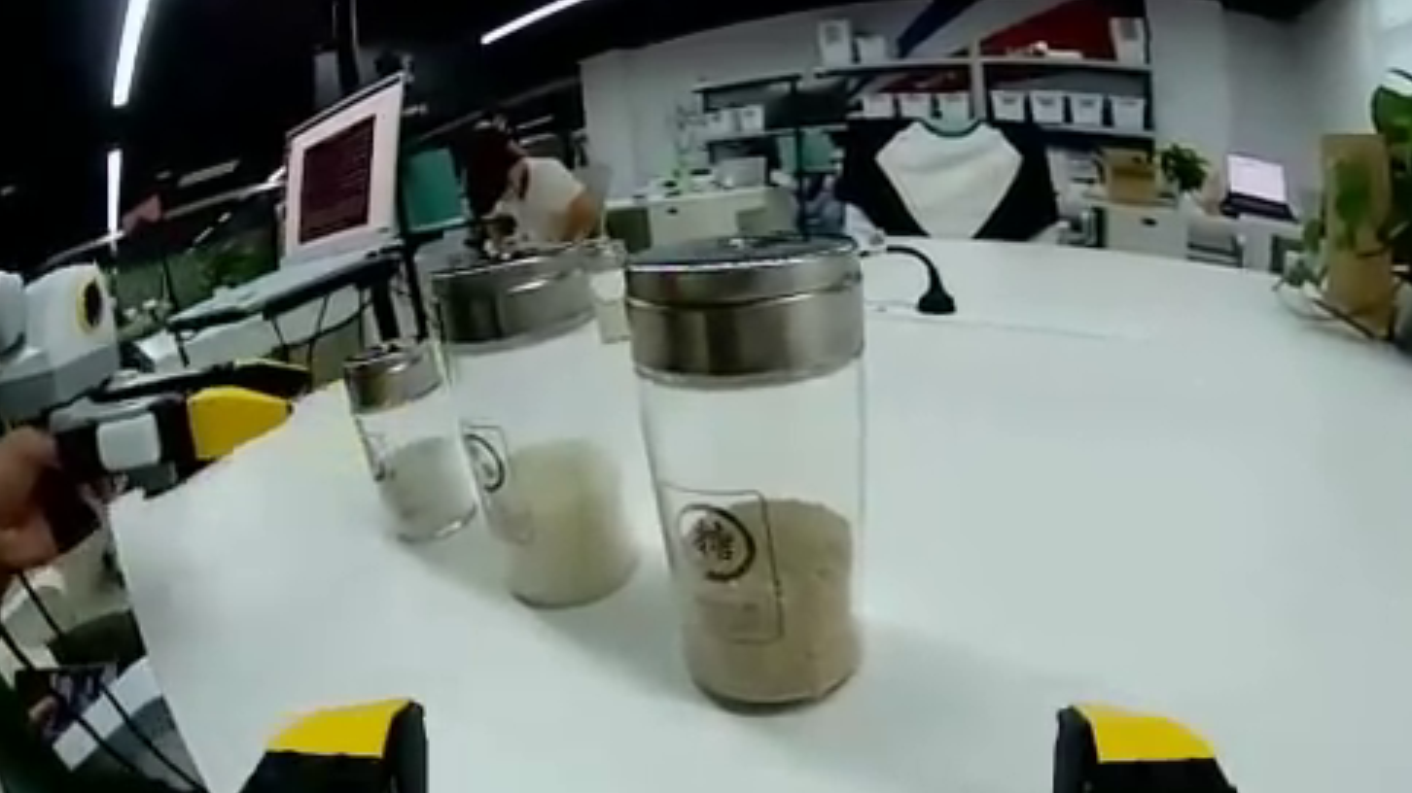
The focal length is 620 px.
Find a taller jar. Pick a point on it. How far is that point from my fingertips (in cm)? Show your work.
Where the fingertips would meet: pixel (793, 687), depth ≈ 12.8 cm
Taller jar: pixel (742, 322), depth ≈ 11.7 cm
Ahead = object depth − fingertip depth = 11.7 − 12.8 = -1.1 cm
Right of the fingertips ≈ -1.1 cm
Down from the fingertips ≈ -7.7 cm
Straight-line distance = √(ahead² + right² + down²) = √((-1.1)² + (-1.1)² + (-7.7)²) = 7.9 cm
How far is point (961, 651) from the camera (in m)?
0.172
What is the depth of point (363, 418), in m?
0.232
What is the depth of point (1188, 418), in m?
0.297
